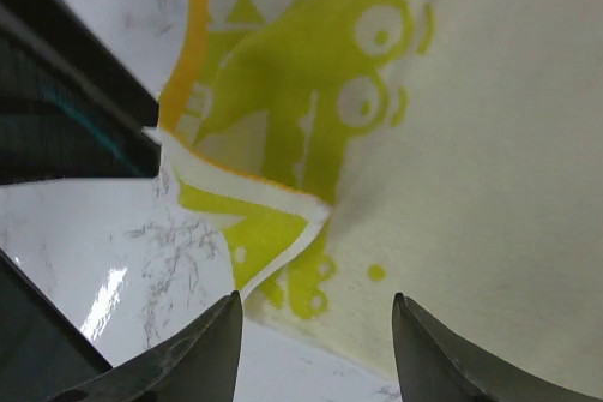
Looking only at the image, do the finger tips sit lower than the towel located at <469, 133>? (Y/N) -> Y
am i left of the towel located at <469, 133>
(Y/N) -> Y
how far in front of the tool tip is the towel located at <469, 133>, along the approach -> Approx. 10.2 centimetres
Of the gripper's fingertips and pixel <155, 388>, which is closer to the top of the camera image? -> The gripper's fingertips
